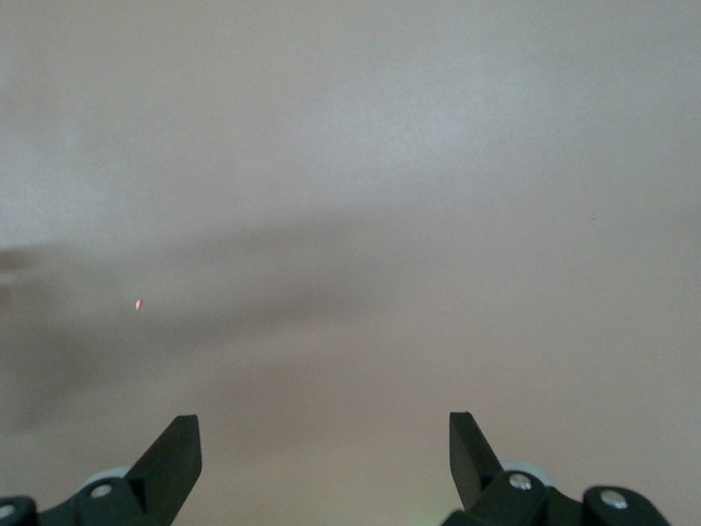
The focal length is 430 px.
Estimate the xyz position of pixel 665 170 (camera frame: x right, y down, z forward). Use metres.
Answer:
(0.419, -0.127, 0.564)

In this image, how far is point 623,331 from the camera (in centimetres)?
61.3

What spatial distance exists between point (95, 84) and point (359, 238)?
0.40m

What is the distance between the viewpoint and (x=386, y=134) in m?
0.56

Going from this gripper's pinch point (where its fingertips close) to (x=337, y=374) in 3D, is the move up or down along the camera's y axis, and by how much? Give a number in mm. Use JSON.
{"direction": "down", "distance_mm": 103}

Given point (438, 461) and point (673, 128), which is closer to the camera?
point (673, 128)

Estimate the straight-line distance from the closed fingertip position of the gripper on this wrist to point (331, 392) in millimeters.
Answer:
492

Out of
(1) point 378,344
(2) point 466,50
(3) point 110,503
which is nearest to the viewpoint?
(3) point 110,503

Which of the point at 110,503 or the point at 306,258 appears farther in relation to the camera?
the point at 306,258

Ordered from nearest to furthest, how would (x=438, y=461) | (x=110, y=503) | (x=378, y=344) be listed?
(x=110, y=503)
(x=378, y=344)
(x=438, y=461)

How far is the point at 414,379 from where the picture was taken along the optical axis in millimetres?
632

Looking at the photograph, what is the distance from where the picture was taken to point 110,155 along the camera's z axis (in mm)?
565

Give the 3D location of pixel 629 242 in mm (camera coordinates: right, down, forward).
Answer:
(384, -31, 585)

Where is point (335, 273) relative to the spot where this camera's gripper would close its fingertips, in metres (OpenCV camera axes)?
(-0.014, -0.048, 0.434)

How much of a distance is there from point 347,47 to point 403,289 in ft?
1.07

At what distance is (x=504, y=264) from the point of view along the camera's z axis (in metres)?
0.59

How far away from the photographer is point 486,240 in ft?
1.92

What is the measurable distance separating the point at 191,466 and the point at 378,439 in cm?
55.9

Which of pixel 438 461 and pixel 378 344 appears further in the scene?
pixel 438 461

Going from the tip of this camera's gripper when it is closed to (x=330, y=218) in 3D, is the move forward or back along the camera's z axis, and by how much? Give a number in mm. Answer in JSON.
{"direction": "forward", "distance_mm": 417}

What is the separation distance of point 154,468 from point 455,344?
0.55 meters

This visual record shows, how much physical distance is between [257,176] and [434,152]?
23.8 cm

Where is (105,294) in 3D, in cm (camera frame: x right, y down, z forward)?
(-35.6, 4.3, 60.6)

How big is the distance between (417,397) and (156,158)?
50.3cm

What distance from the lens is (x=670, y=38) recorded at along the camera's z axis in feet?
1.74

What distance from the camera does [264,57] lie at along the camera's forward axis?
1.764 ft

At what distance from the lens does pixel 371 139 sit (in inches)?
21.98
